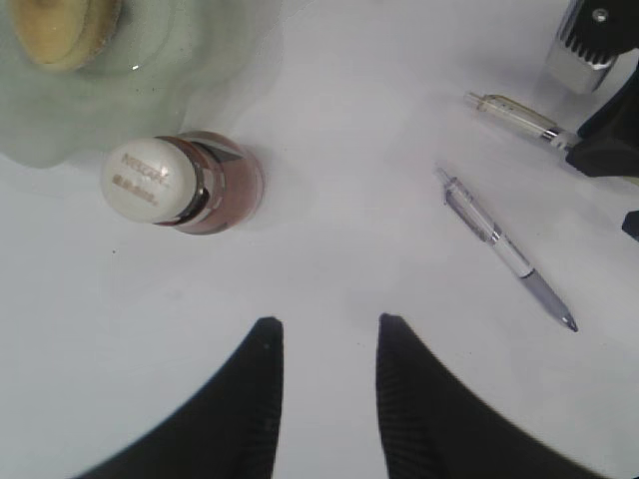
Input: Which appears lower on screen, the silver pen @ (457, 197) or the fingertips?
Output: the fingertips
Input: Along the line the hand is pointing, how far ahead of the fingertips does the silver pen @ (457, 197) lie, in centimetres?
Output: 22.1 centimetres
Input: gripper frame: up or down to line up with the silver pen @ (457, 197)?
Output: down
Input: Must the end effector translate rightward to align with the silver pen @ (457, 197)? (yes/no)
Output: yes
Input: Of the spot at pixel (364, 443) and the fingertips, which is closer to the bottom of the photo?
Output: the spot at pixel (364, 443)
